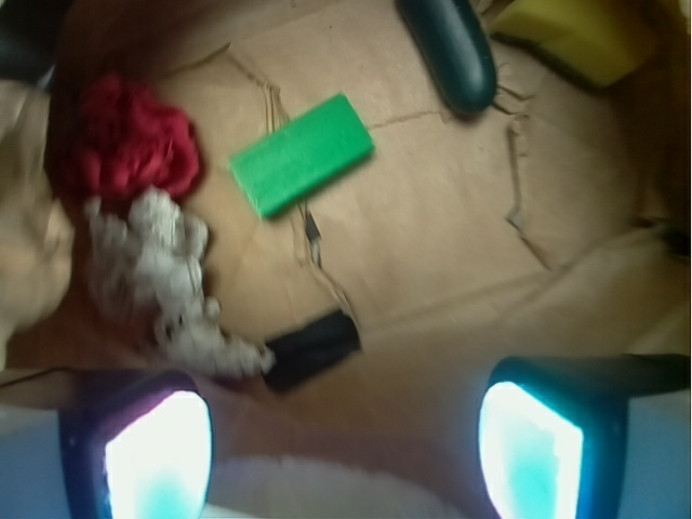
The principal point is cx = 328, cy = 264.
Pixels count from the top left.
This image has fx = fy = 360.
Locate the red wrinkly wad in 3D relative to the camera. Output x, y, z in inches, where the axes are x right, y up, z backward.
-3.1, 1.9, -5.6
